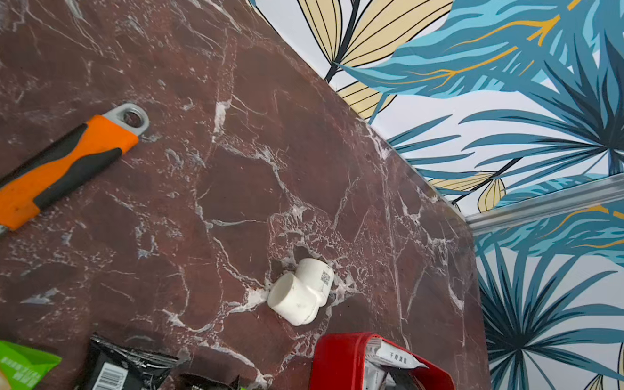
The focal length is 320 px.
In camera coordinates, pixel x=227, y=176 has a depth of 29.5cm.
Pixel x=224, y=93 sits 32.3cm from the camera.
The depth of pixel x=61, y=129 is 20.9cm.
The distance between the lens and pixel x=297, y=282 is 27.5cm.
Pixel x=297, y=282 lies at a distance from pixel x=361, y=232 of about 17.0cm.
